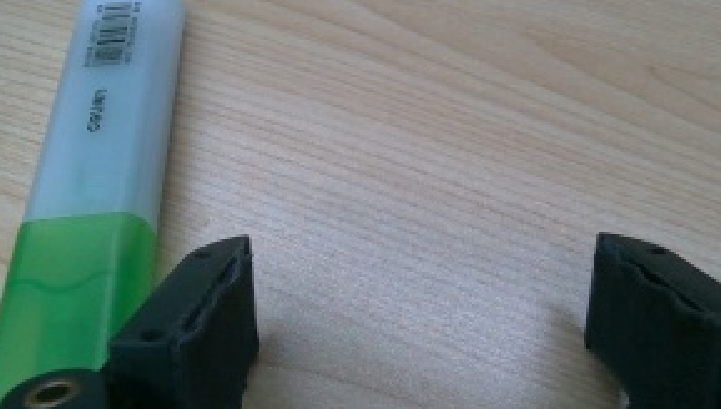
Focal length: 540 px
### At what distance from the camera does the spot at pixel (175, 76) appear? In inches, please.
5.5

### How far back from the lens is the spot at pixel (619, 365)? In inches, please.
3.1

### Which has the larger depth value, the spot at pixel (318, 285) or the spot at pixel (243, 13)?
spot at pixel (243, 13)

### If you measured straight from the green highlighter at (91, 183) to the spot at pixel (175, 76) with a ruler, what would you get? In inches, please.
1.7

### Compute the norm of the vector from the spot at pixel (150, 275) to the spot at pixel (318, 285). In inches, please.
1.3

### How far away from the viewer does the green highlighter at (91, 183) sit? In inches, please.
4.3

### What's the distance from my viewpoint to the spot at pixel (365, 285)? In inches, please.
4.5

